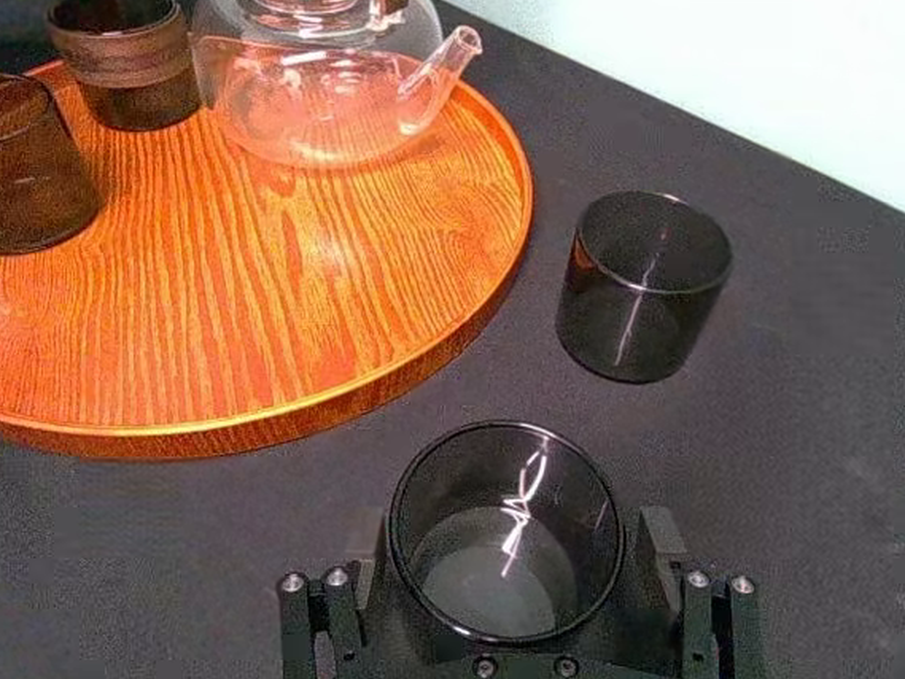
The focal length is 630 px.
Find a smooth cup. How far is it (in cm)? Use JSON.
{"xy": [26, 162], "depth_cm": 27.6}
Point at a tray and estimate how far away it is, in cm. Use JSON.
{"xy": [345, 266], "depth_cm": 30.9}
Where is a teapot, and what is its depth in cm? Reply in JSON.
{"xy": [320, 67], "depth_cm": 31.6}
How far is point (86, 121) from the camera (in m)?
0.379
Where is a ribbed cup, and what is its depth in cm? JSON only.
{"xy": [126, 51], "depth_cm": 33.7}
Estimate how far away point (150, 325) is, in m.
0.277
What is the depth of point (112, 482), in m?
0.231
